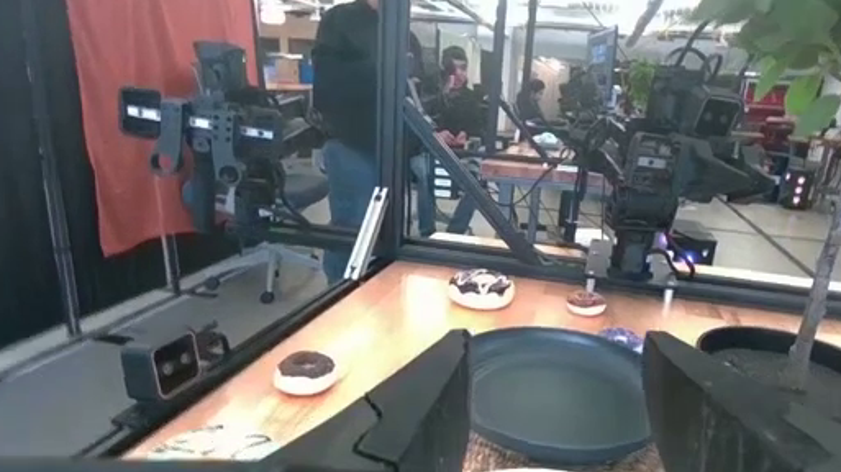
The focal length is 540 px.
Quick check: fingertips to the black plate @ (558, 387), along the approach axis, how far? No need to be exact. Spell it out. thirty centimetres
do i go right to grab the black plate? yes
how far up or down should you move the gripper, in its own frame, to line up on the black plate? No need to be exact. Spell it out. nineteen centimetres down
